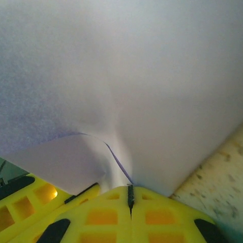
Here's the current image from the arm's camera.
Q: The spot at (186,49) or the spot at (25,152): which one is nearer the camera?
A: spot at (186,49)
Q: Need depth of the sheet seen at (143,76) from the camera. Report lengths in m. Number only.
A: 0.061
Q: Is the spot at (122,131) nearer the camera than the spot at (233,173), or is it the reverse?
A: spot at (233,173)
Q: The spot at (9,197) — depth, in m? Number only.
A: 0.103
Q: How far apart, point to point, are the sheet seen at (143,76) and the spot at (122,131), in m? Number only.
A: 0.027
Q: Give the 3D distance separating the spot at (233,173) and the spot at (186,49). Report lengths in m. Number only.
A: 0.034
